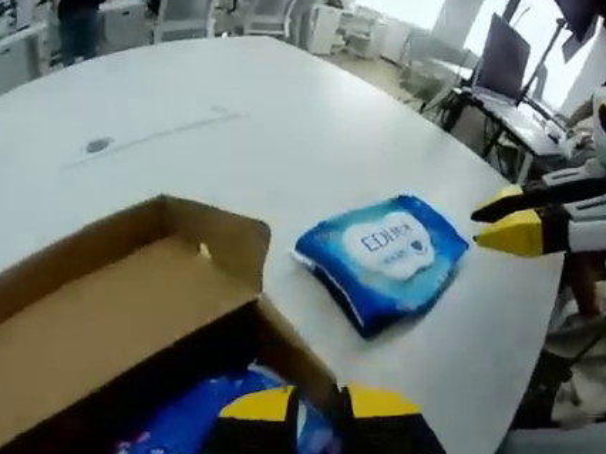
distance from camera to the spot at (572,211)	13 cm
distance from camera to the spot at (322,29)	336 cm
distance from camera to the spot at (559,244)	14 cm
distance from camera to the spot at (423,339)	26 cm
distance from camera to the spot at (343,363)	23 cm
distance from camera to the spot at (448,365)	24 cm
